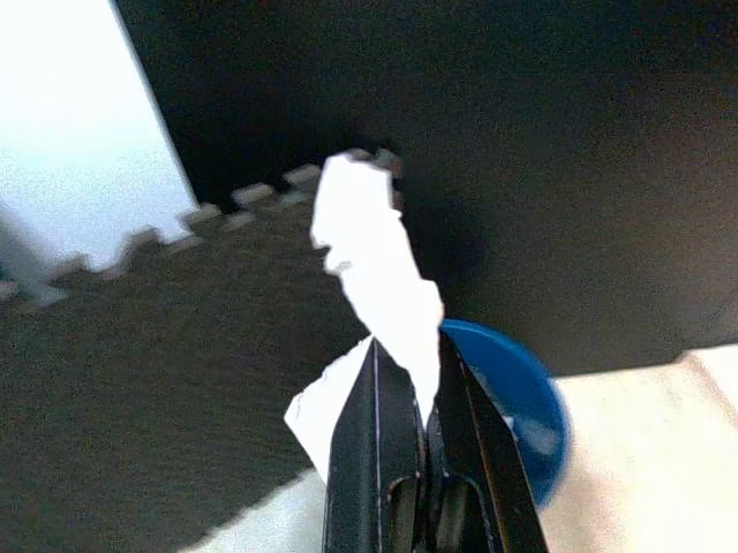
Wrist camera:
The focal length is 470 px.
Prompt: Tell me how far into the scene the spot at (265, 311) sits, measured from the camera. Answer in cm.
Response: 46 centimeters

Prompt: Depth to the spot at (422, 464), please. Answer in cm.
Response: 7 centimeters

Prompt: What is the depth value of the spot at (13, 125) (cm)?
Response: 55 centimeters

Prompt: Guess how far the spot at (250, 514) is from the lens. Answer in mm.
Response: 692 millimeters

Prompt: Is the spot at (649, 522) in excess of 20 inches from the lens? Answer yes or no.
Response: Yes

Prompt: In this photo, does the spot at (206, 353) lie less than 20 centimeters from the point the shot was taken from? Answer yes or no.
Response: No

